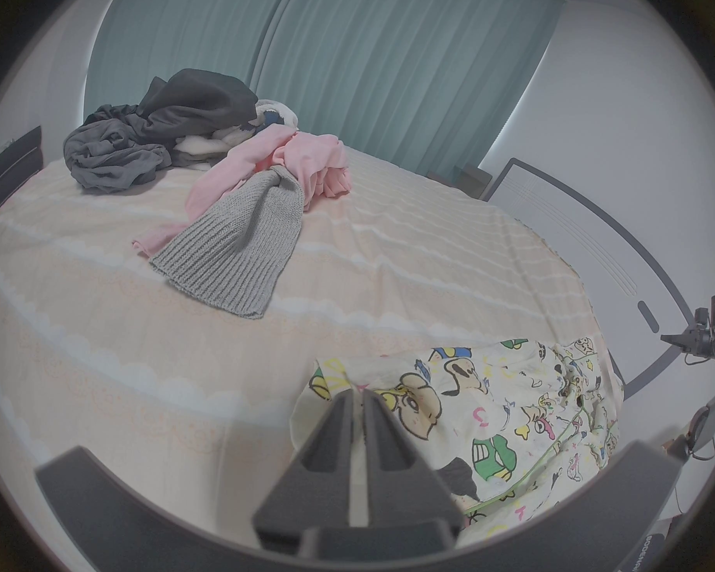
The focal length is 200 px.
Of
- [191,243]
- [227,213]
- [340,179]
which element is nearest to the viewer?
[191,243]

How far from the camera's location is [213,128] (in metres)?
0.206

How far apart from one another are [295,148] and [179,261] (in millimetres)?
189

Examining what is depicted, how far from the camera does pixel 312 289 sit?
16.4 centimetres

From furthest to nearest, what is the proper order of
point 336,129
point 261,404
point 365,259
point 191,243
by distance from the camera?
point 336,129, point 365,259, point 191,243, point 261,404

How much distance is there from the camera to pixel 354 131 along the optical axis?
1.134m

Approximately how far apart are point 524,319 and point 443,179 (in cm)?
150.1

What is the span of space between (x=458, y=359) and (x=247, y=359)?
0.151 meters

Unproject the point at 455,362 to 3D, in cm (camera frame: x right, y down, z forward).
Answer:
(7.5, 5.8, 13.9)

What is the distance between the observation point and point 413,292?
21.3 cm

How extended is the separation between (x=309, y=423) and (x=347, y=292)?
0.363 feet

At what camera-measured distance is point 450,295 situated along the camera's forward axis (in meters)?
0.241

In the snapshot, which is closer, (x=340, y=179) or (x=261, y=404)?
(x=261, y=404)

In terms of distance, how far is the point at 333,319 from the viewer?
15.1 centimetres

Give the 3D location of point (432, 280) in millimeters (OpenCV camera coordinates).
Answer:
(95, -7, 248)

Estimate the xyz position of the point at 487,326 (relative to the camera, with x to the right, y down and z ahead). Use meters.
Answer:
(0.168, 0.052, 0.228)

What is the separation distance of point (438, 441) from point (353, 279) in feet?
0.478

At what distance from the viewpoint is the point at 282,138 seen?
21.9cm

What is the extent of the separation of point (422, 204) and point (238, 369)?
59.1 cm

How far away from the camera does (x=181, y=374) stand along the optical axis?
0.083 m

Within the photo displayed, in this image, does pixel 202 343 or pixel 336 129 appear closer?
pixel 202 343

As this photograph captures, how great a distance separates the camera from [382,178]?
60.7 centimetres

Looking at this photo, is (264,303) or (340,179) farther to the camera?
(340,179)
